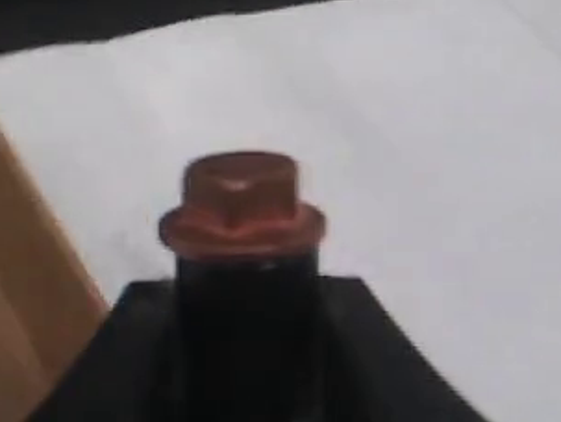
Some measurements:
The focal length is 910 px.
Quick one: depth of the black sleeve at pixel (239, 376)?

10.7 centimetres

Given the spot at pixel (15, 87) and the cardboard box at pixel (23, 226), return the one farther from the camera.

the spot at pixel (15, 87)

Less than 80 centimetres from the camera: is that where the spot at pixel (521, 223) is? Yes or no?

yes

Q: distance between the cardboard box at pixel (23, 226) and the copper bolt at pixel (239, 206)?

27.8 centimetres

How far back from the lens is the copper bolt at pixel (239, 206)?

10.6 centimetres

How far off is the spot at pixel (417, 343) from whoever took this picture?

46.8 centimetres

